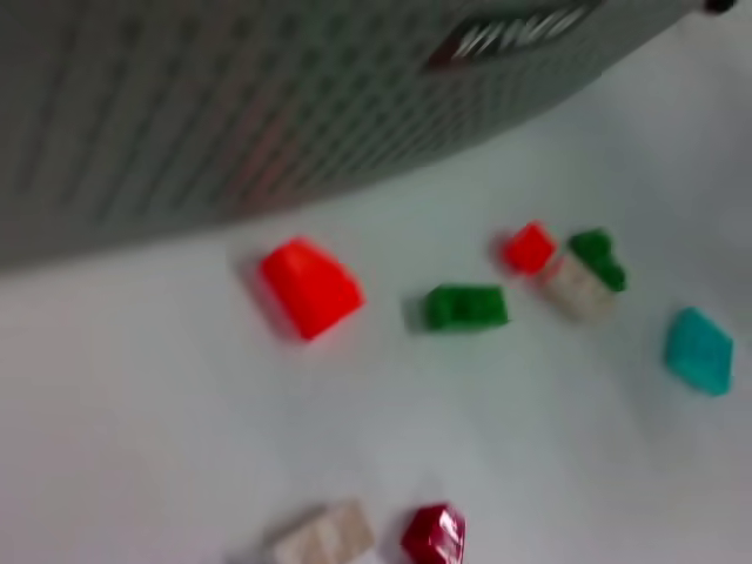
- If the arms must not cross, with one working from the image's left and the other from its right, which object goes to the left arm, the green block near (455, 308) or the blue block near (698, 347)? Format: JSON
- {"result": "the green block"}
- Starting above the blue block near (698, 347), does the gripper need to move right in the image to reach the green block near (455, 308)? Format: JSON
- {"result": "no"}
